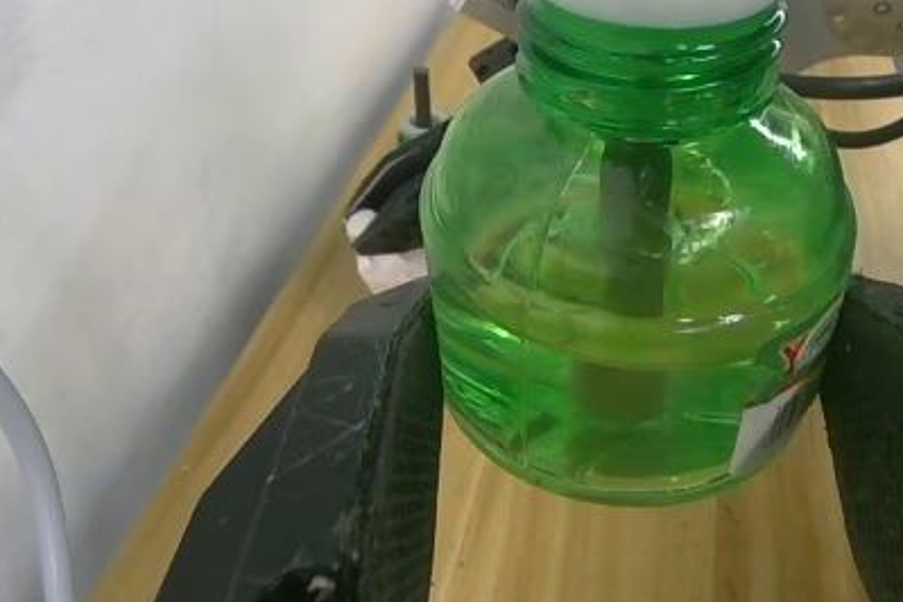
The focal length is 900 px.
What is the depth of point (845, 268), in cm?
8.6
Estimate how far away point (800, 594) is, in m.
0.268
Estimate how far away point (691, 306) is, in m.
0.080
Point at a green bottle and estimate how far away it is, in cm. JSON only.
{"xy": [637, 213], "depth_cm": 7.8}
